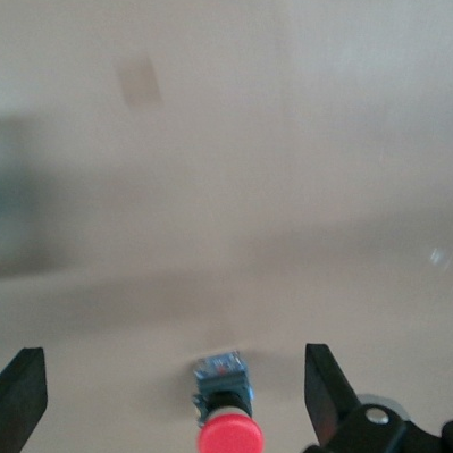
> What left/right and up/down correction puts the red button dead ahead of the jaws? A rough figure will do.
25 mm right; 92 mm down
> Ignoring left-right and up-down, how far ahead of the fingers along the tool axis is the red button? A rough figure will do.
88 mm
